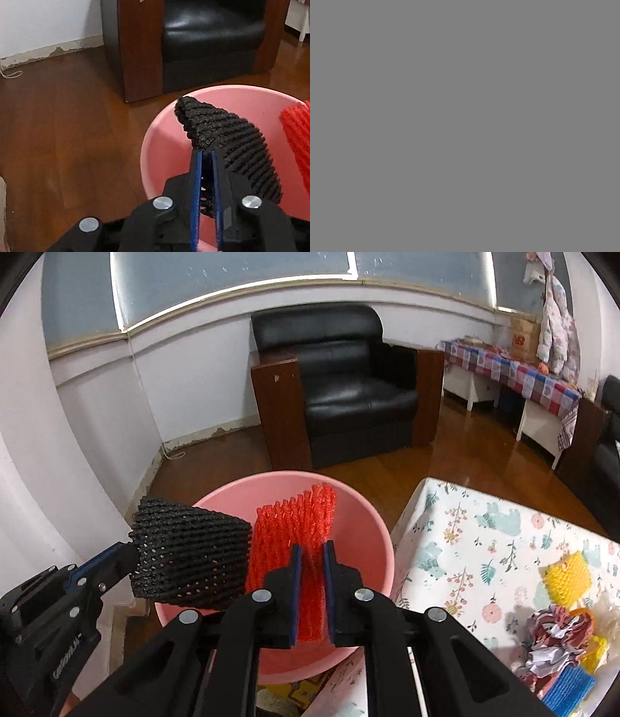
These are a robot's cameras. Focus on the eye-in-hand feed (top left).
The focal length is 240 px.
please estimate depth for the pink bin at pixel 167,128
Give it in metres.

Estimated at 0.258 m.

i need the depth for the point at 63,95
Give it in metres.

The depth is 1.198 m.

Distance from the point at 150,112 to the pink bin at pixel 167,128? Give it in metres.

~0.818 m

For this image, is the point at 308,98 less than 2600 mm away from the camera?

Yes.

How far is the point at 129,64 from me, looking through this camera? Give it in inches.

It's about 38.4 in away.

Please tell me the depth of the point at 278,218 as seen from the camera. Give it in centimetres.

6.5 cm or so.

